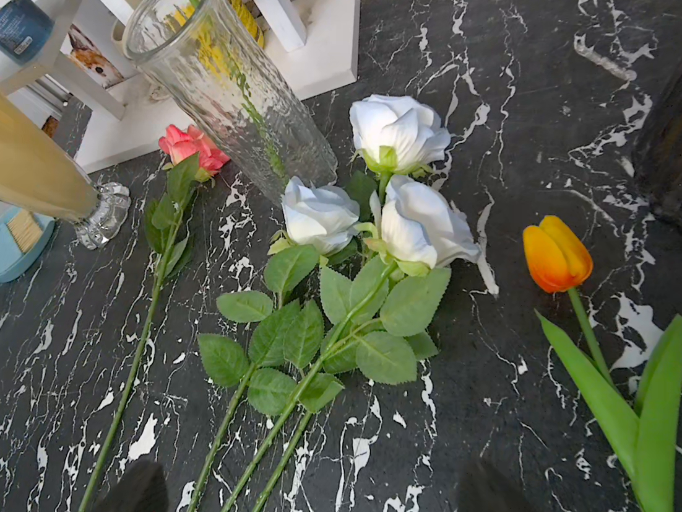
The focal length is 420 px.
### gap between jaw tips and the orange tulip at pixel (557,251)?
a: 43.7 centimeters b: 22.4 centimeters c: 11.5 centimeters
b

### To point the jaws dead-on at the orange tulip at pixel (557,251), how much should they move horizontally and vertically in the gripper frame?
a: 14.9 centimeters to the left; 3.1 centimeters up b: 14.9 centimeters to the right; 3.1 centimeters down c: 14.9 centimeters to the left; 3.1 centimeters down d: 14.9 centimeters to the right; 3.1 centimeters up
b

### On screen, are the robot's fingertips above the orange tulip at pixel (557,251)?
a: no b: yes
a

